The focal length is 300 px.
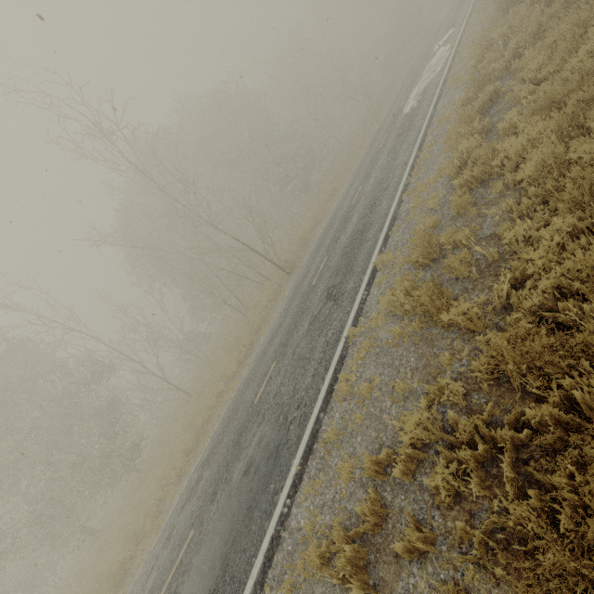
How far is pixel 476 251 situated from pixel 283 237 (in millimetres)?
26550

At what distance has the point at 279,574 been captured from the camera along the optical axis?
4695 mm

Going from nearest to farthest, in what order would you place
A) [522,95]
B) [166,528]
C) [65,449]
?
1. [522,95]
2. [166,528]
3. [65,449]

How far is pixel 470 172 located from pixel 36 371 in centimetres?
2808

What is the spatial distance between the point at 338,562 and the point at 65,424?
69.5 ft

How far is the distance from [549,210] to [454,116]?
766cm

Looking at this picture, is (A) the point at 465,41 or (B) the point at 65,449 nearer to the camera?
(A) the point at 465,41

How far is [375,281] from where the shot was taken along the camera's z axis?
7.65 metres

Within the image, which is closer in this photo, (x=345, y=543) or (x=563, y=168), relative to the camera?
(x=345, y=543)

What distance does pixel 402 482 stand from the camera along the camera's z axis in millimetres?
3924

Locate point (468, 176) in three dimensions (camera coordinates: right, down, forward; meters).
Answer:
(3.75, -2.63, 6.50)

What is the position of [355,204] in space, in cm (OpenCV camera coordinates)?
(270, -424, 1362)

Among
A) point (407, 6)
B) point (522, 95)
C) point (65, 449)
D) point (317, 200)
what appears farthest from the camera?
point (407, 6)

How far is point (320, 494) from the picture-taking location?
5.06 meters

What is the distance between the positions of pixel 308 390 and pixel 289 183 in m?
30.9

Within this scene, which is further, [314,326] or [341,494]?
[314,326]

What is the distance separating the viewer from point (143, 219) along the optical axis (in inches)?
1090

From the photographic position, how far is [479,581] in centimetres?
276

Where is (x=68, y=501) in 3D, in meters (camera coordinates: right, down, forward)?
(-14.86, 13.30, 19.30)

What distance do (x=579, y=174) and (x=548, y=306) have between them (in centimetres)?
215

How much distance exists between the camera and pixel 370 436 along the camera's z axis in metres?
4.87

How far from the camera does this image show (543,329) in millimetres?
3232

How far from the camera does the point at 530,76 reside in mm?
7207
